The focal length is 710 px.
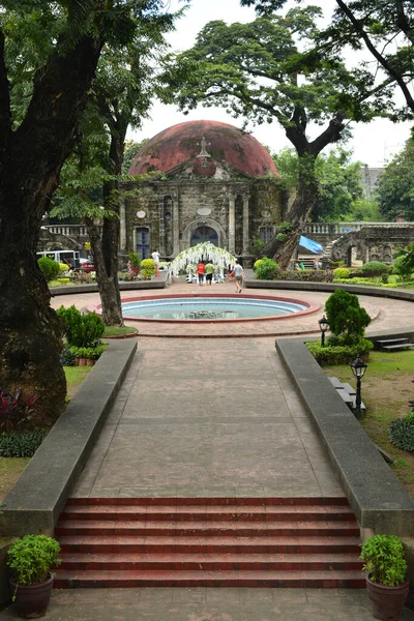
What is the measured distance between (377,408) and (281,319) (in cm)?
928

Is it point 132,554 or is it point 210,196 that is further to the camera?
point 210,196

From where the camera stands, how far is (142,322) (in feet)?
68.2

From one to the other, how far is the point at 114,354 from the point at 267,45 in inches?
871

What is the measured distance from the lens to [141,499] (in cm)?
837

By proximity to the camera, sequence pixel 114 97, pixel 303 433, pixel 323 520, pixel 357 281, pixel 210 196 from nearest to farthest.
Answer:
1. pixel 323 520
2. pixel 303 433
3. pixel 114 97
4. pixel 357 281
5. pixel 210 196

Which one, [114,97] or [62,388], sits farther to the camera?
[114,97]

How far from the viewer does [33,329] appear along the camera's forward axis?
10.4 m

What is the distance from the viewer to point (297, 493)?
8.52m

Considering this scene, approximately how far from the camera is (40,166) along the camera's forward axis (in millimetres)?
10234

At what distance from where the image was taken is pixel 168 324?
2036 cm

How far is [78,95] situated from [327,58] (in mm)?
5810

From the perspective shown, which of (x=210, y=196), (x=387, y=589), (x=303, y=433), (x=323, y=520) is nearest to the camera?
(x=387, y=589)

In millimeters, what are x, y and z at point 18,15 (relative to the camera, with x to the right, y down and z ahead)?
(-3424, -5356, 12797)

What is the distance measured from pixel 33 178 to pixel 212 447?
4649 millimetres

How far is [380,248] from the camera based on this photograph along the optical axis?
40094mm

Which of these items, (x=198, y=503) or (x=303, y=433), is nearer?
(x=198, y=503)

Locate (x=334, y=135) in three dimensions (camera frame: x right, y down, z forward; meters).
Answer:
(5.84, -8.02, 32.28)

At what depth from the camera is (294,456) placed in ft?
31.8

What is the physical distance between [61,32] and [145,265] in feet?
76.1

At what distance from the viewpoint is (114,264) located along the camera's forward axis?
18531mm

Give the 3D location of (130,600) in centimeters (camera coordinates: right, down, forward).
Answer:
(-78, 296, 720)

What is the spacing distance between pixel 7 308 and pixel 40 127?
266cm
